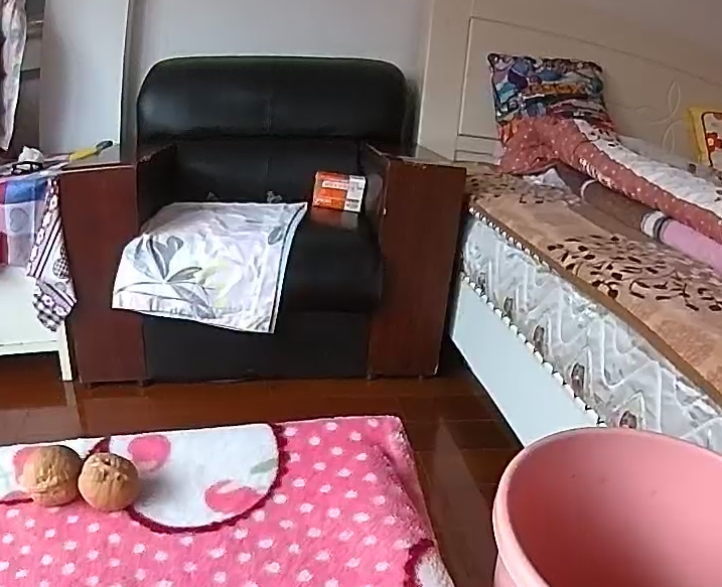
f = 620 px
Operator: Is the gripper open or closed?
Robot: Can't tell, no gripper visible
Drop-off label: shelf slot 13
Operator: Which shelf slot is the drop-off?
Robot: The drop-off is shelf slot 13.
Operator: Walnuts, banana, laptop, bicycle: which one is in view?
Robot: Walnuts
Operator: Quick one: depth of the black armchair at pixel <267, 181>? In centimeters, please. Digits only.
Robot: 175
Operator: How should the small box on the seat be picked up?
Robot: Grip its sides gently, without crushing
